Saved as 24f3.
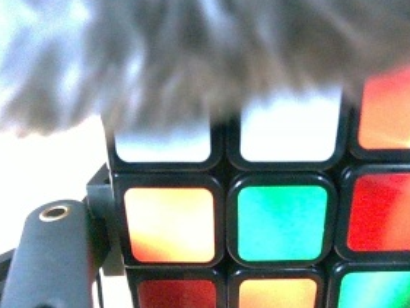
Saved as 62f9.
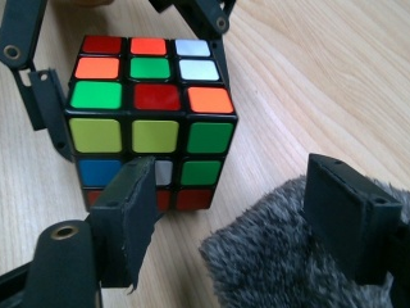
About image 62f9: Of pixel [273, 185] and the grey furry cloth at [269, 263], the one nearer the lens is the grey furry cloth at [269, 263].
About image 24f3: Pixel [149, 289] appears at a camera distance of 7.5 cm.
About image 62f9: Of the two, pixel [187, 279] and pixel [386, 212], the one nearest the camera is pixel [386, 212].
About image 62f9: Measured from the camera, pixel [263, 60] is 21.1 cm away.
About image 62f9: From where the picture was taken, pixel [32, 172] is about 14.1 cm away.
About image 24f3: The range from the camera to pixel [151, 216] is 6.9 cm.
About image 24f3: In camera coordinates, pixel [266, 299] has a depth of 7.2 cm.
